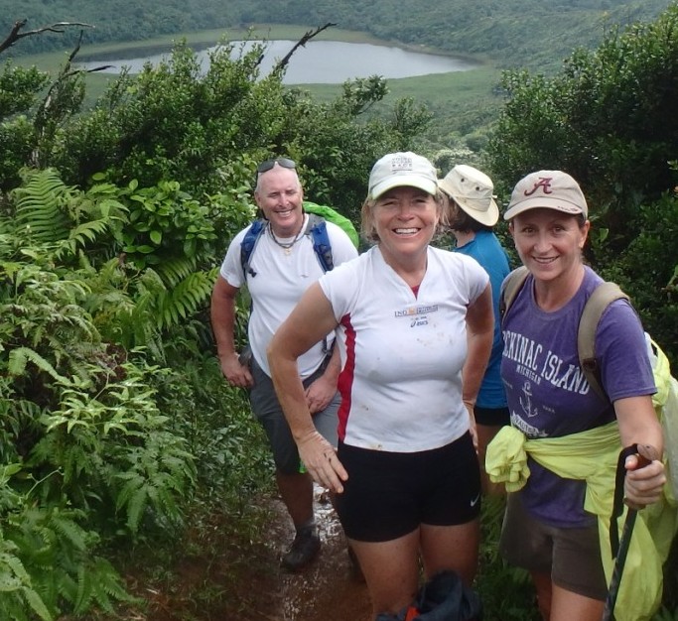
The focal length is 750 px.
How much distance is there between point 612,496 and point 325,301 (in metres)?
1.13

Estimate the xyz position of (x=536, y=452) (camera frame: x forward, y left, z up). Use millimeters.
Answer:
(2541, -666, -480)

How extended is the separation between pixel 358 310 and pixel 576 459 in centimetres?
87

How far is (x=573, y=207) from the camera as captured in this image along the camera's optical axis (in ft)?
7.73

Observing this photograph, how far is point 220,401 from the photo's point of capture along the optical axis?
5809 millimetres

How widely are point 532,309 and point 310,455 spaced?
970mm

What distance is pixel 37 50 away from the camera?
39812 millimetres

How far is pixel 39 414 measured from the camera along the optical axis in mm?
4008

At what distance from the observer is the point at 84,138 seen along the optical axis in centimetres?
678

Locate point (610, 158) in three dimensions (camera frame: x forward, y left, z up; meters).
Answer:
(5.18, -1.87, 1.05)

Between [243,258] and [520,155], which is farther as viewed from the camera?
[520,155]

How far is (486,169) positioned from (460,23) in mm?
70135

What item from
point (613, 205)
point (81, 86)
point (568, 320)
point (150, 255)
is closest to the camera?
point (568, 320)

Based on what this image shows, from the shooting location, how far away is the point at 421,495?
9.02ft

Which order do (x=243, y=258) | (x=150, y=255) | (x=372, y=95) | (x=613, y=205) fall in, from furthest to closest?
(x=372, y=95), (x=150, y=255), (x=613, y=205), (x=243, y=258)

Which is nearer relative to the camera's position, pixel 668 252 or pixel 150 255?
pixel 668 252

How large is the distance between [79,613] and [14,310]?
1.83 metres

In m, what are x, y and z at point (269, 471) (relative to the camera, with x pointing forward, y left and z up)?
(5.40, 0.50, -1.16)

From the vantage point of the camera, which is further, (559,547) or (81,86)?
(81,86)

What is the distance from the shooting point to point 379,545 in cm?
274

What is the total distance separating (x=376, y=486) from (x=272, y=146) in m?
7.32

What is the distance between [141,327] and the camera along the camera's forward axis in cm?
489

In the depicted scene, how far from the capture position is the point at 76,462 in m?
3.76
